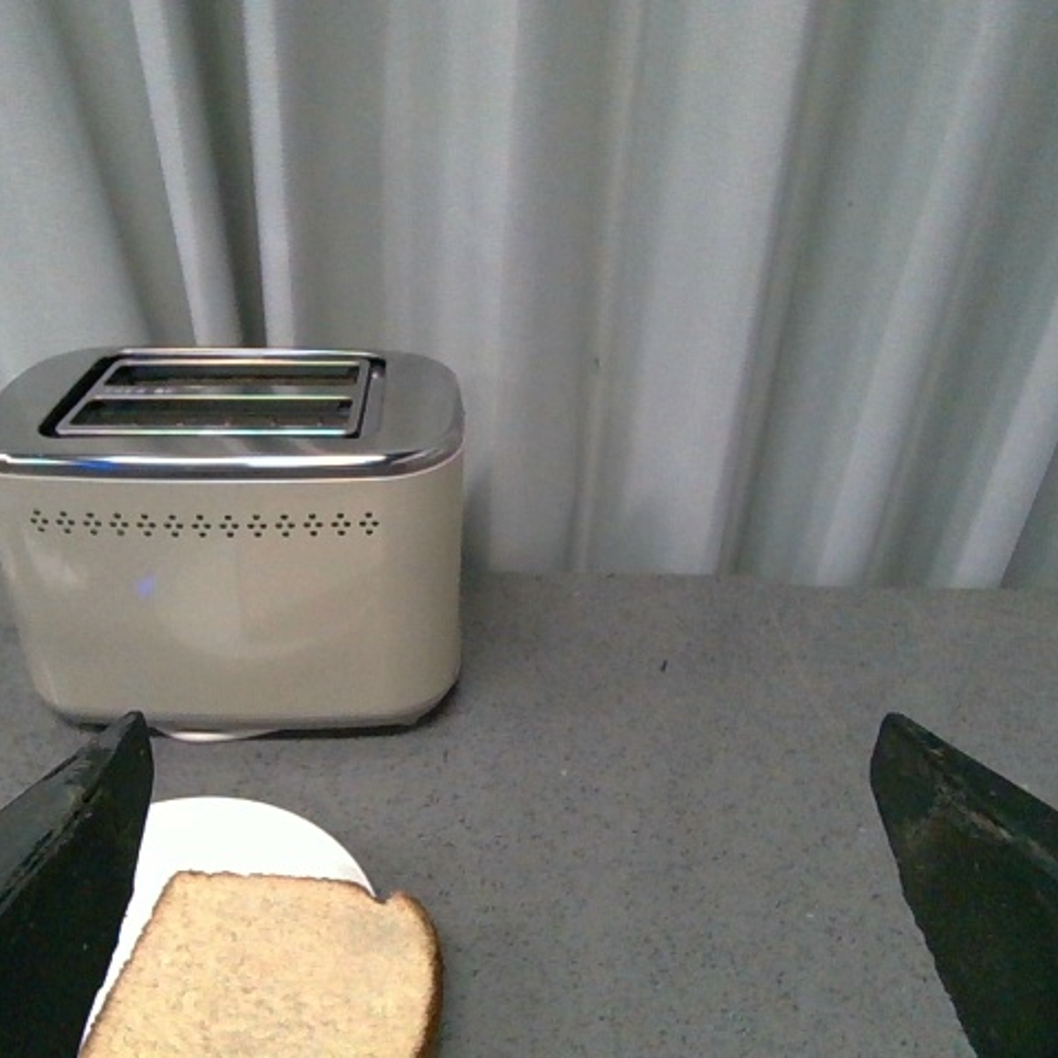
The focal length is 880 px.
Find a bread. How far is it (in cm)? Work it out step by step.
Location: (261, 964)
Endpoints: (126, 965), (439, 965)
Span in pixels = 439 - 126 = 313 px
Real span: about 13.4 cm
Depth = focal length * real span / span in pixels = 880 * 13.4 / 313 = 37.7 cm
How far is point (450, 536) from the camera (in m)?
0.460
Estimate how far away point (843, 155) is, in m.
0.539
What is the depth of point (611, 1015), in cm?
36.2
